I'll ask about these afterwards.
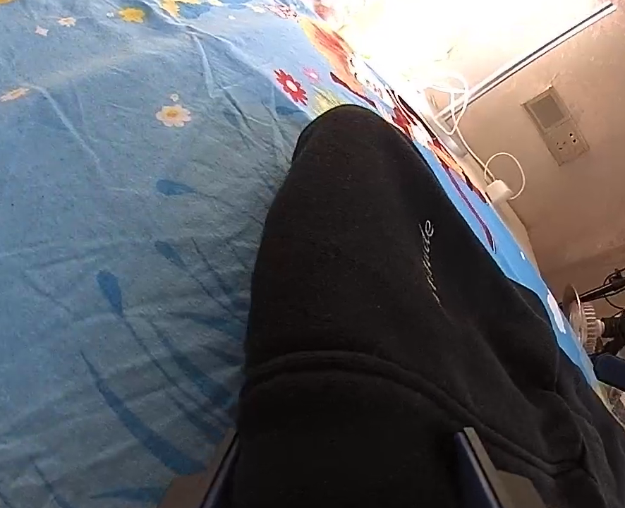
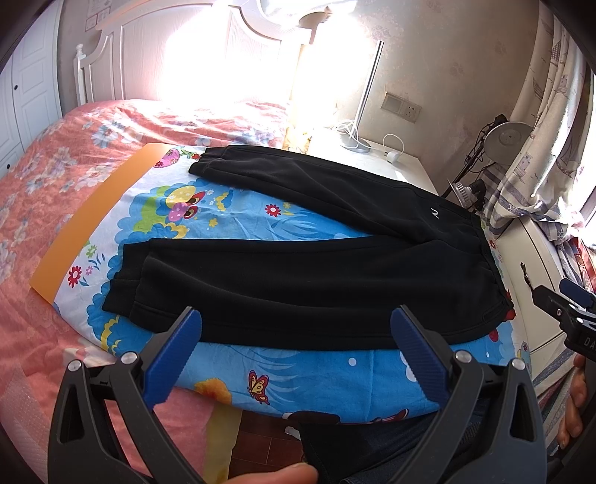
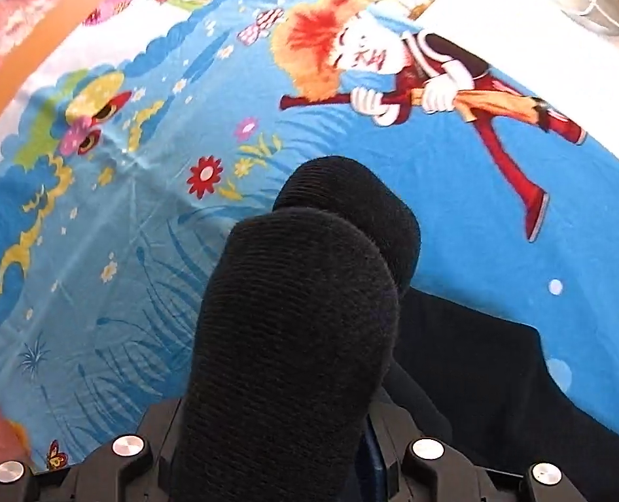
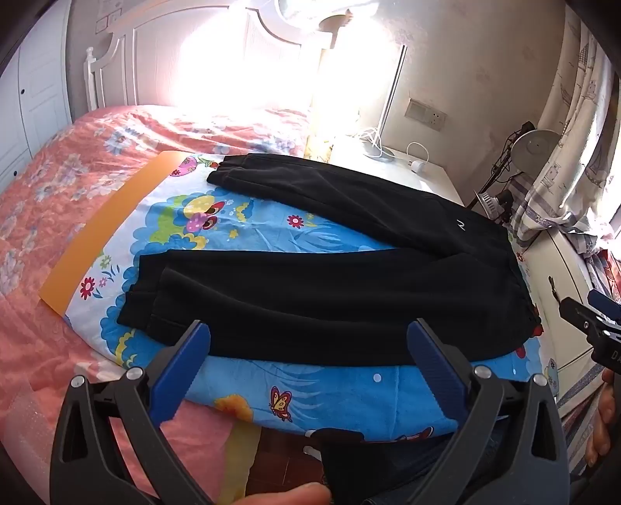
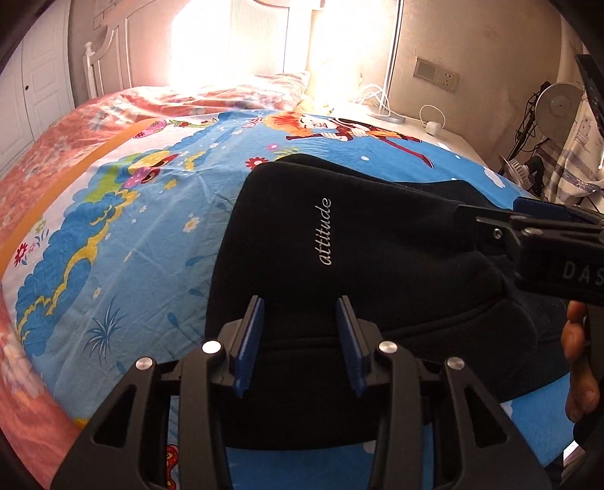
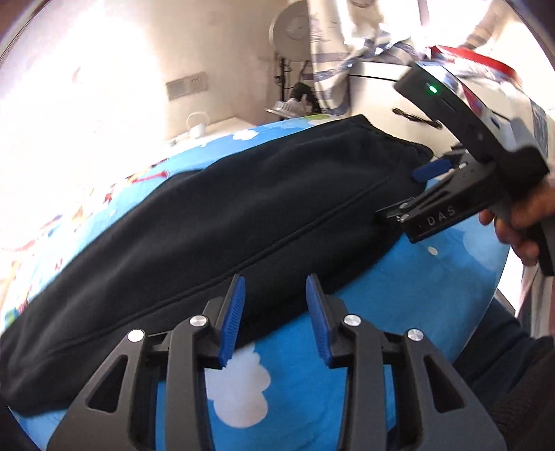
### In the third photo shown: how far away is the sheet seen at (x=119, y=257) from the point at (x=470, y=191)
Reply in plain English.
Straight line: 0.322 m.

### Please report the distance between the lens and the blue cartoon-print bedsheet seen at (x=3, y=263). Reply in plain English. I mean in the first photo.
Roughly 0.099 m from the viewpoint.

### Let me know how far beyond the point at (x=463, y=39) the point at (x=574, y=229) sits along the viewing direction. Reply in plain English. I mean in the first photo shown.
Close to 0.145 m.

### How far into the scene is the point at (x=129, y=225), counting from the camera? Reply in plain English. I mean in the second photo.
Its depth is about 0.376 m.

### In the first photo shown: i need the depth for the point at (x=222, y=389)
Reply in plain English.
0.127 m.

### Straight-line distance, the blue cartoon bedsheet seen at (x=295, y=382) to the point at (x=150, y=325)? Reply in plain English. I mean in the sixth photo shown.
Approximately 0.117 m.

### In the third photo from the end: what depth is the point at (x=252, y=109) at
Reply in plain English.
Close to 0.788 m.

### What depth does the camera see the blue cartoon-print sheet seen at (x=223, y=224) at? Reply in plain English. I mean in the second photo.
Maybe 0.419 m.

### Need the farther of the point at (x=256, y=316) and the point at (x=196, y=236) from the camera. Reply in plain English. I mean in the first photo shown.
The point at (x=196, y=236) sits farther back.

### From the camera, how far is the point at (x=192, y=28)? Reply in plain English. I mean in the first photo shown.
0.252 m, roughly.

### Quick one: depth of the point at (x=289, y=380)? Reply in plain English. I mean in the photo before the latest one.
Depth: 0.103 m.

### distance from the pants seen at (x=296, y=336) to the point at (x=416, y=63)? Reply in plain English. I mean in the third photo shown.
It's about 0.374 m.

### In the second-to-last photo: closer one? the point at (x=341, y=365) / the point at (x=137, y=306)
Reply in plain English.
The point at (x=341, y=365), I think.

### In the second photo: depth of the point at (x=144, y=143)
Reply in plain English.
Somewhere near 0.607 m.

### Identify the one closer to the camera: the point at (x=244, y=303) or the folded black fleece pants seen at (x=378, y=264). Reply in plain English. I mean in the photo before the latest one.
The closer one is the point at (x=244, y=303).

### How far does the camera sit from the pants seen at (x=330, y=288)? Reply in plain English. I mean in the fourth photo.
Approximately 0.363 m.

